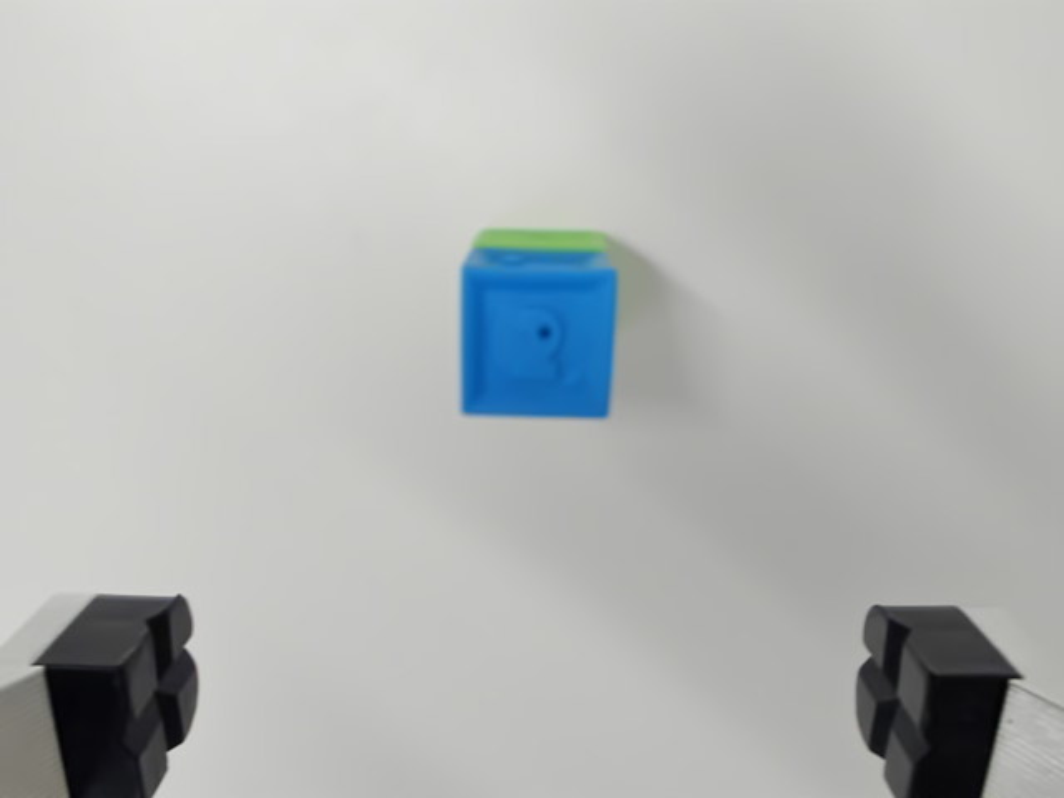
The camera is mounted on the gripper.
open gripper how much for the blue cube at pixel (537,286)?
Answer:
Approx. 5.3 cm
